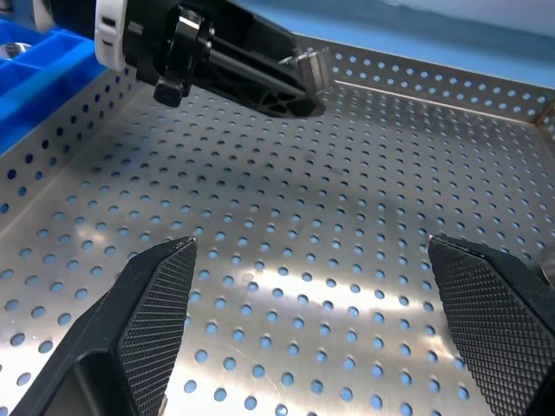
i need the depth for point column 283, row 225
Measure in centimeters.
24.8 centimetres
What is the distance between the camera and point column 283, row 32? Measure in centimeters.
18.9 centimetres
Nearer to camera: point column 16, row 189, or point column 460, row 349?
point column 460, row 349
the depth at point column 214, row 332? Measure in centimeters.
19.2 centimetres
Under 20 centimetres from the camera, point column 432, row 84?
no
